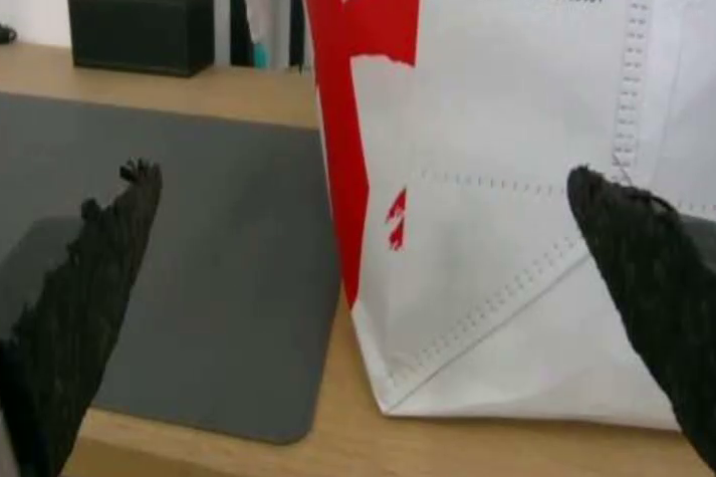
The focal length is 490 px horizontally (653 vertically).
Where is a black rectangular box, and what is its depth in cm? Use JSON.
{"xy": [140, 28], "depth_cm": 77.1}
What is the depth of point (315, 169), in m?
0.505
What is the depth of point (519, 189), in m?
0.214
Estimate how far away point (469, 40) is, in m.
0.204
